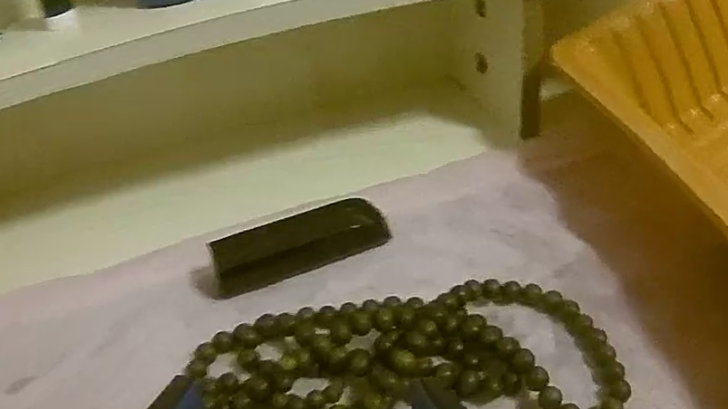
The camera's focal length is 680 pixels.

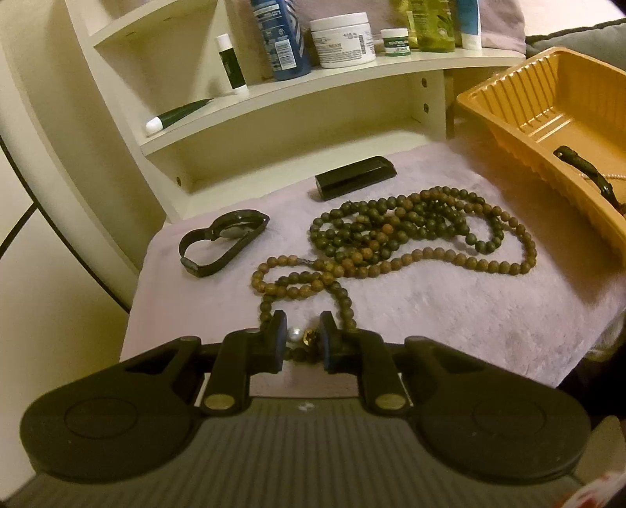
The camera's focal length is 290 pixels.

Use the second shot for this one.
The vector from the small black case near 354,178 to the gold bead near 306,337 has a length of 144 mm.
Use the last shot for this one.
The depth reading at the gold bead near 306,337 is 158 mm.
